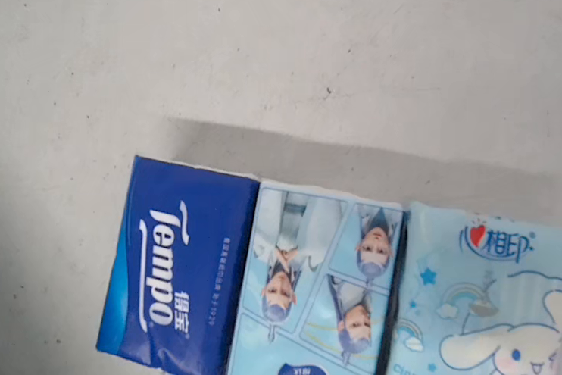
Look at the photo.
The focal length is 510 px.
A point one quarter of the way from the light-blue packet at [489, 271] toward the dark-blue packet at [171, 299] lies on which side of the light-blue packet at [489, 271], left or right?
=> left
To push the dark-blue packet at [171, 299] toward the light-blue packet at [489, 271], which side of the dark-blue packet at [171, 299] does my hand go on, right or left, from the camera's view?
=> left
